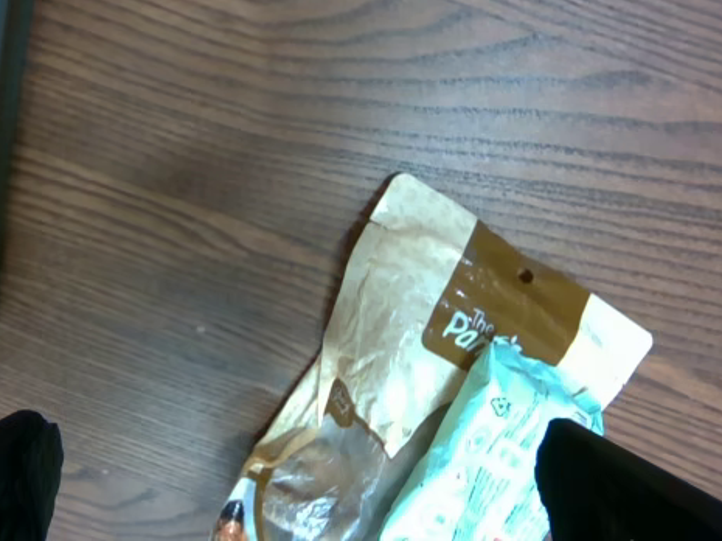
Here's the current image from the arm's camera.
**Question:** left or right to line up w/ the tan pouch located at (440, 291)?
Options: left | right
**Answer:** right

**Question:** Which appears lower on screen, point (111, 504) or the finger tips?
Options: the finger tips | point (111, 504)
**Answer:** point (111, 504)

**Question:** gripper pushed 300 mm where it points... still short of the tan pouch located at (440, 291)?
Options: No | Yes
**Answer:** No

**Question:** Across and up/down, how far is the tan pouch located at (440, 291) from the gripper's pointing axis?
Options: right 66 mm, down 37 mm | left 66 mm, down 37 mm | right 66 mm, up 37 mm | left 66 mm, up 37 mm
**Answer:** right 66 mm, down 37 mm

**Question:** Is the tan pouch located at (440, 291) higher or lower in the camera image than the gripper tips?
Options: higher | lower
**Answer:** higher

